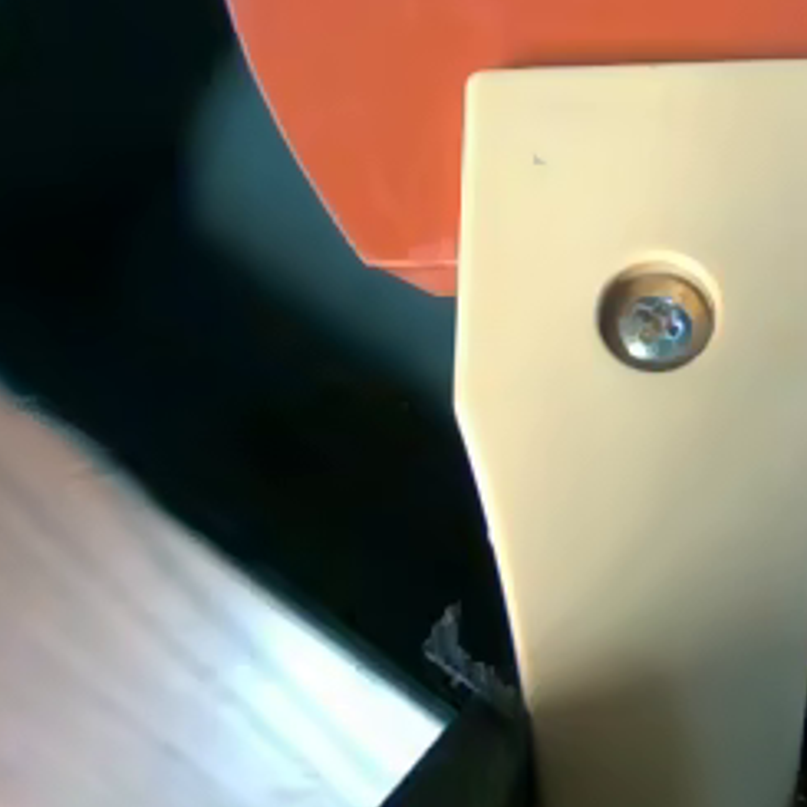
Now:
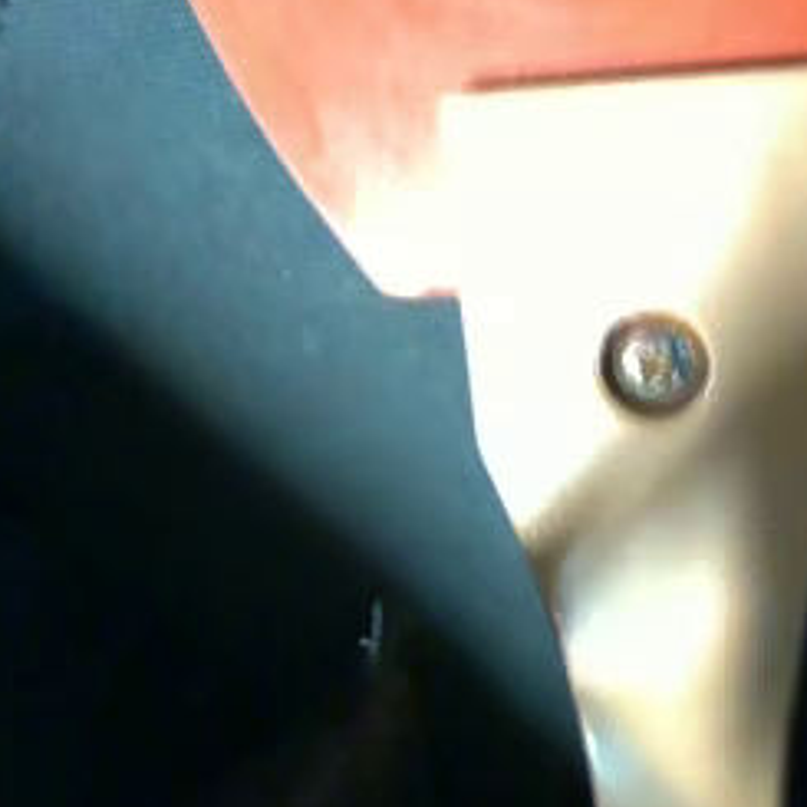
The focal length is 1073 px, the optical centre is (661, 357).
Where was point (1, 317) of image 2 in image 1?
[245, 291]
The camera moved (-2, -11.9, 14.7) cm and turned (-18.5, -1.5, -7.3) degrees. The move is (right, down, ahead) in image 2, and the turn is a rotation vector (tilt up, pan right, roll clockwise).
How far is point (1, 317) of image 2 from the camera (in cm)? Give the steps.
In image 1: (245, 291)
Lens distortion: small
Without the rotation = (245, 291) rotated by (18.5, 1.5, 7.3) degrees = (279, -130)
Shift in y = -130 - 317 = -447 px
Pixels from centre = -130 - 357 = -487 px
Depth = (focal length * move down - pixels from centre * move ahead) / shift = (1073 * (-11.9) - (-487) * 14.7) / (-447) = (-12768.7 - (-7158.9)) / (-447) = -5609.8 / (-447) = 12.5 cm
